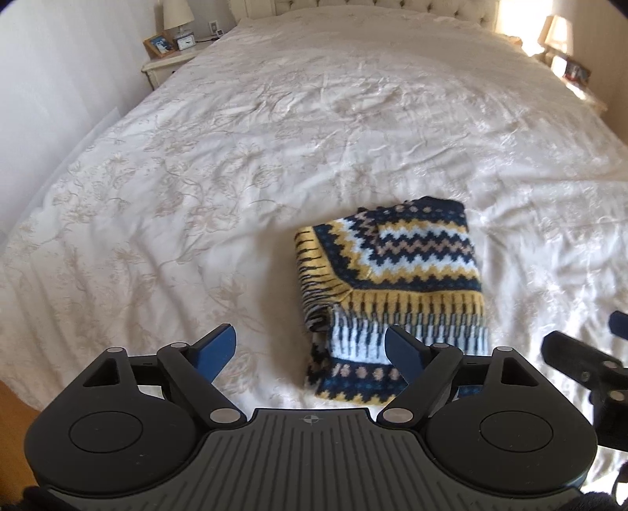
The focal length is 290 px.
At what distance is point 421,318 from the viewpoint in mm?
280

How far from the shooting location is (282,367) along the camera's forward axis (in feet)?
0.92

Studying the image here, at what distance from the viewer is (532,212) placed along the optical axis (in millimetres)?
378

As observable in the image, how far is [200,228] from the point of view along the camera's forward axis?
16.05 inches

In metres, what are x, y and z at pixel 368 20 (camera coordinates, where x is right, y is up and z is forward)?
(0.285, 1.193, 1.047)

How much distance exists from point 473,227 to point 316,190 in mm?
242

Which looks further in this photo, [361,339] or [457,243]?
[457,243]

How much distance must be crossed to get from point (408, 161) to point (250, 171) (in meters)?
0.27

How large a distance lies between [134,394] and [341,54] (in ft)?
3.69

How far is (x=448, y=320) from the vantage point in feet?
0.90

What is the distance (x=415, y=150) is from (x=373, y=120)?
129 millimetres

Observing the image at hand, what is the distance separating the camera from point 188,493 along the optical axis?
0.04 metres

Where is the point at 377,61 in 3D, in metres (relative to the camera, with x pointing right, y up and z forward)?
(0.227, 0.680, 0.796)

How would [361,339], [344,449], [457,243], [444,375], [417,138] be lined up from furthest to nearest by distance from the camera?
1. [417,138]
2. [457,243]
3. [361,339]
4. [444,375]
5. [344,449]

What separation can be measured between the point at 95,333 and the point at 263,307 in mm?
242

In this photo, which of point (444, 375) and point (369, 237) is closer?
point (444, 375)

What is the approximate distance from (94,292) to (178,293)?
0.496ft

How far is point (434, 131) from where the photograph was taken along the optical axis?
51.6cm

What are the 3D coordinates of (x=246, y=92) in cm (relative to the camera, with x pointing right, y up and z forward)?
(-17.5, 46.1, 68.5)

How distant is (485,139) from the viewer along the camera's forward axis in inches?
19.55

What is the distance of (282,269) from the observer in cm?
35.2

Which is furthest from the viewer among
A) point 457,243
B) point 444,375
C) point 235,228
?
point 235,228

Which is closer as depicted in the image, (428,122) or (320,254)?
(320,254)
